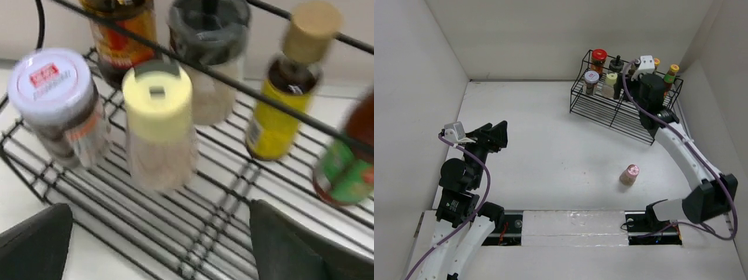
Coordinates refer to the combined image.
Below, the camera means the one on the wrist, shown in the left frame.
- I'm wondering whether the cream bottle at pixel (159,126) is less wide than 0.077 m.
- yes
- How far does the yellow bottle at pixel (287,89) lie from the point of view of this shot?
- 0.242 m.
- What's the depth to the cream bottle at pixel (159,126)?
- About 0.240 m from the camera.
